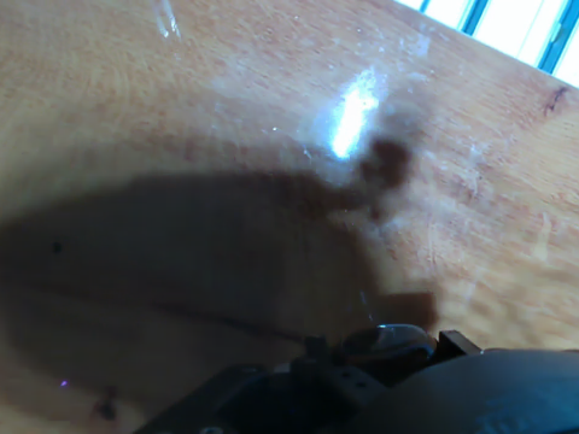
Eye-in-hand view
please estimate depth for point x=317, y=37
=> 26.3 cm.
Any board in view?
=> Yes.
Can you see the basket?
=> No.
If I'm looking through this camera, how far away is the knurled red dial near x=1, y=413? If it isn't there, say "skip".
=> skip
